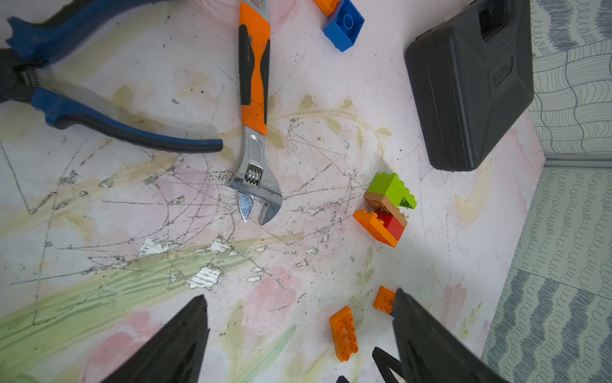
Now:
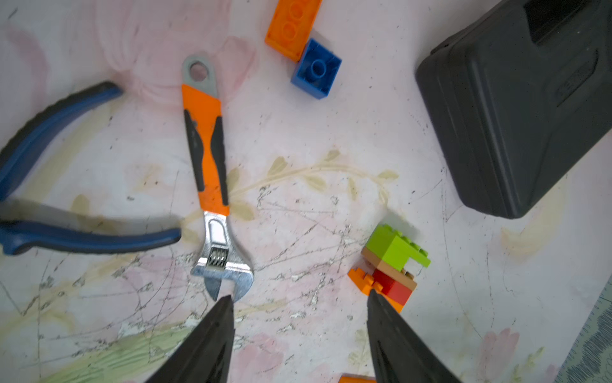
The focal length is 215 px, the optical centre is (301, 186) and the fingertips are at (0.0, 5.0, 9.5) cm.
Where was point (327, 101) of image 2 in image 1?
[346, 57]
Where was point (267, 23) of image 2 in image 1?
out of view
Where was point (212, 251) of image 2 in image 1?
[248, 168]
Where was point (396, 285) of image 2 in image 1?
[393, 220]
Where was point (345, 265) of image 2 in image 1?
[351, 206]
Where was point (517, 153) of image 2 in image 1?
[474, 115]
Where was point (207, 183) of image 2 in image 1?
[254, 98]
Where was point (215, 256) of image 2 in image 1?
[251, 175]
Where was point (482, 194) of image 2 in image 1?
[449, 150]
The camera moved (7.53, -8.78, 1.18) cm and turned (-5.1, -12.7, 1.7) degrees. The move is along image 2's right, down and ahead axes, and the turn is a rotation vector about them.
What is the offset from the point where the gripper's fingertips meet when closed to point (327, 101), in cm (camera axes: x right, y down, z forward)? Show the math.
In image 1: (346, 57)
Lens distortion: small
Without the rotation = (346, 57) rotated by (5.1, 12.7, -1.7) degrees = (399, 16)
Parallax in y = 16 - 101 = -85 px
Pixels from centre = 16 - 186 = -170 px
Depth = (focal length × move down - pixels from centre × move ahead) / parallax = (215 × (-8.78) - (-170) × 1.18) / (-85) = (-1887.7 - (-200.6)) / (-85) = -1687.1 / (-85) = 19.8 cm
Right of the camera ≈ 2.4 cm
Down from the camera ≈ -7.4 cm
From the fingertips = (right, down, depth) - fingertips = (2.4, -7.4, 19.8) - (0.0, 5.0, 9.5) = (2.4, -12.4, 10.3) cm
Would the fingertips close on that exact spot? no
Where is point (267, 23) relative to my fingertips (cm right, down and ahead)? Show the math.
In image 1: out of view, so can't triangulate
Estimated depth ≈ 18.2 cm
Right of the camera ≈ -2.8 cm
Down from the camera ≈ -12.9 cm
From the fingertips = (right, down, depth) - fingertips = (-2.8, -12.9, 18.2) - (0.0, 5.0, 9.5) = (-2.8, -17.9, 8.7) cm
Would the fingertips close on that exact spot? no
